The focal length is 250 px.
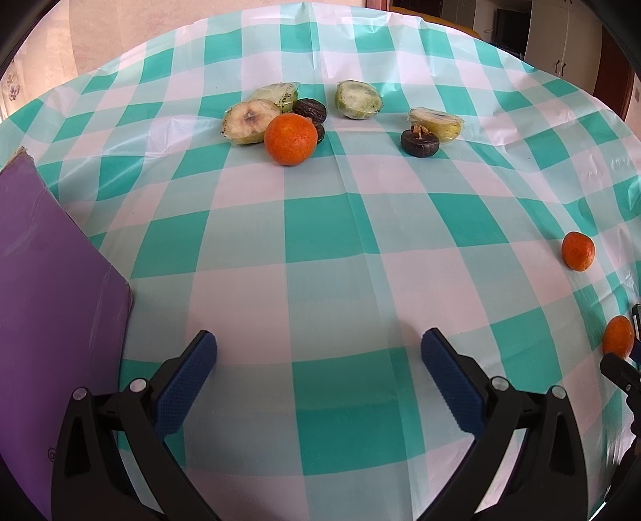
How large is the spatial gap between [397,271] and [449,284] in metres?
0.034

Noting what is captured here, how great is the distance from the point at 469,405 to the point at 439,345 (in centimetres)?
3.2

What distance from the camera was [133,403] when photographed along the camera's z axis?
0.165 ft

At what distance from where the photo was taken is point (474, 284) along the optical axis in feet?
0.435

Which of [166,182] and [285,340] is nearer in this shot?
[285,340]

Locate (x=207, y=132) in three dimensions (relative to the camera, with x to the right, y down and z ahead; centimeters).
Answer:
(-13.5, -15.9, 24.6)

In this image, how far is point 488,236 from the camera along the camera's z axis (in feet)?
0.512

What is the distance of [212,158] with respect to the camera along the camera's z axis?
0.216 metres

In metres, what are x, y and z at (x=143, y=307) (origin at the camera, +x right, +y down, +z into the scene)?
(-0.110, 0.027, 0.123)

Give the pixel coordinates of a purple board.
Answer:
(48,301)

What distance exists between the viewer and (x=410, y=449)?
3.26 inches

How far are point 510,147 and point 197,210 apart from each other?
1.295ft

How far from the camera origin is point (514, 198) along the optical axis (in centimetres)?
18.8

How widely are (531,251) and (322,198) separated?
17.9cm

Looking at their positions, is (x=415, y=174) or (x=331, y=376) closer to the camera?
(x=331, y=376)

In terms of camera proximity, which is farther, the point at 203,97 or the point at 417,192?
the point at 203,97

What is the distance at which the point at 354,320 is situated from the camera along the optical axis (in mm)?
122

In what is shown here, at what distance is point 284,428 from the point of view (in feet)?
0.300
